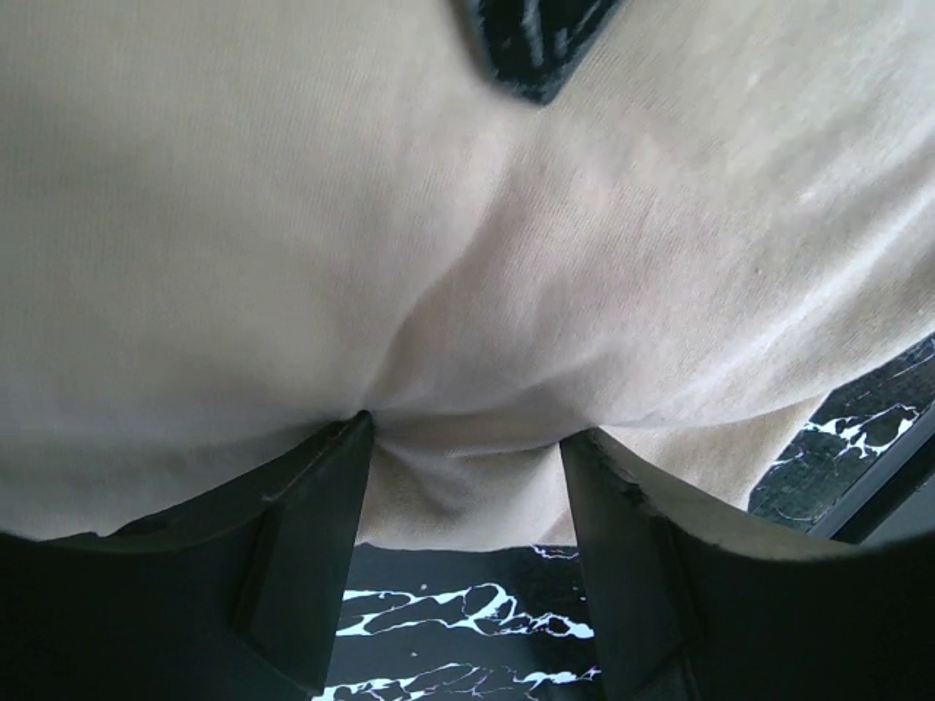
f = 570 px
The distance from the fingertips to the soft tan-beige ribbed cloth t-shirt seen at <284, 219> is 6.9 cm.
